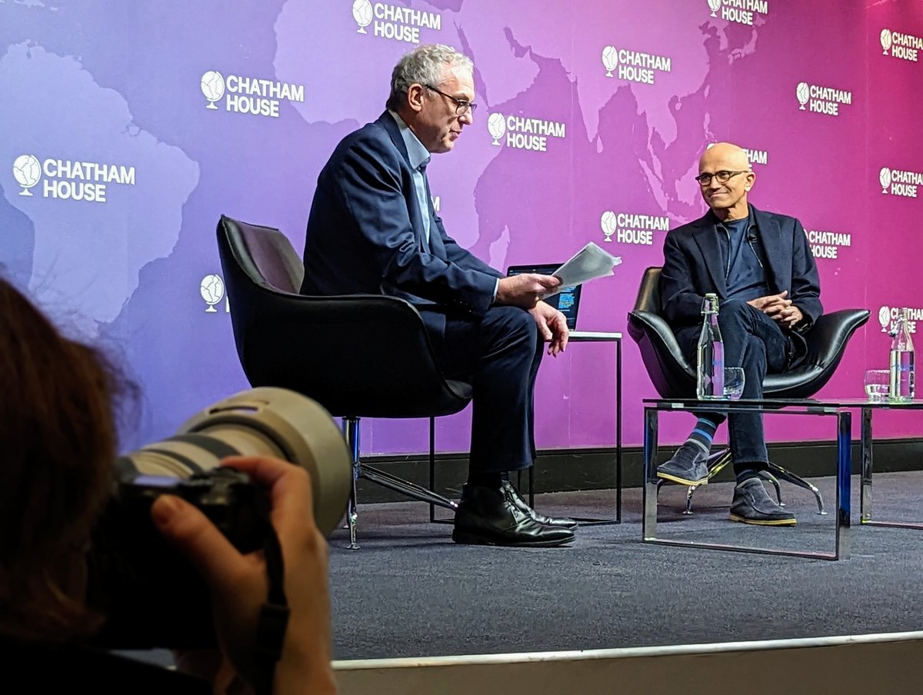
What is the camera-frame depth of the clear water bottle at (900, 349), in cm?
370.7
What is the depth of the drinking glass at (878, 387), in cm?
368.9
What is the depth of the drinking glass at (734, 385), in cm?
340.6
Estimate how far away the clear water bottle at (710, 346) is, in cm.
353.3
